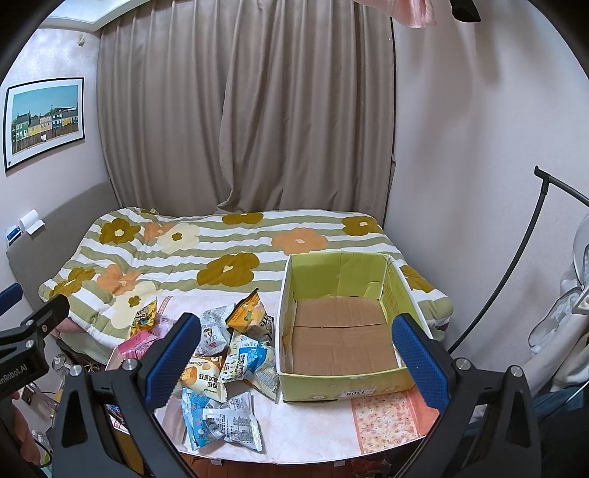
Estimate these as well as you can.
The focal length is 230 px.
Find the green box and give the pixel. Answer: x=342, y=327
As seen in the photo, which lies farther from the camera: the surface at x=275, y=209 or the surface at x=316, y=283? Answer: surface at x=275, y=209
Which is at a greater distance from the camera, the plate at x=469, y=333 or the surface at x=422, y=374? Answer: No plate in view
